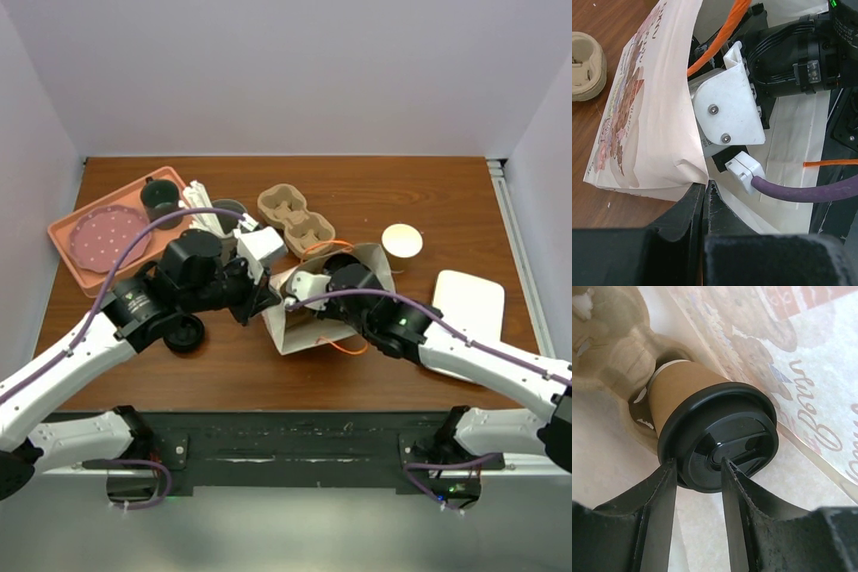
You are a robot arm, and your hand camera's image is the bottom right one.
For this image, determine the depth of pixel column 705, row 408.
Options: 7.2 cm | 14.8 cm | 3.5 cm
14.8 cm
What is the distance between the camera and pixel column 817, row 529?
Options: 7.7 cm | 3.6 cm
3.6 cm
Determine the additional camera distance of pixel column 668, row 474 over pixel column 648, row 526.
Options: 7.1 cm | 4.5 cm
4.5 cm
